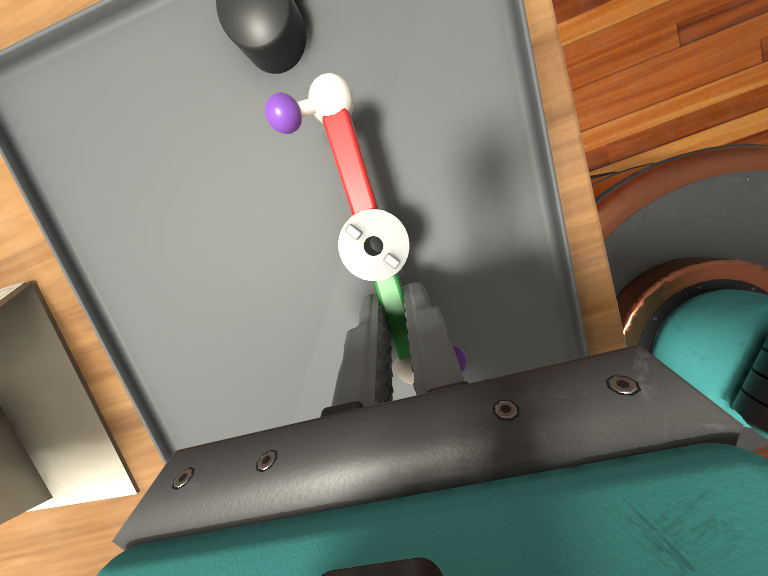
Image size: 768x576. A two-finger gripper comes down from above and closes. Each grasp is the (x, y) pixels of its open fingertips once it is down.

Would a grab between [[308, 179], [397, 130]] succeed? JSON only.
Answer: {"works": true}

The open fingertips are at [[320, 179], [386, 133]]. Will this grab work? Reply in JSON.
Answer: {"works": true}

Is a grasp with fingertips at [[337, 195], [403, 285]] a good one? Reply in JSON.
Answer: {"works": false, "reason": "blocked"}

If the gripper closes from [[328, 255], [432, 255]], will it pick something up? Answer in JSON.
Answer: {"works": true}

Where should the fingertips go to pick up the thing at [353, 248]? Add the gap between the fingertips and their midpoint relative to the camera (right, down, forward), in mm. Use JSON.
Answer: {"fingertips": [[323, 230], [435, 255]], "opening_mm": 62, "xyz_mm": [-2, -24, 154]}

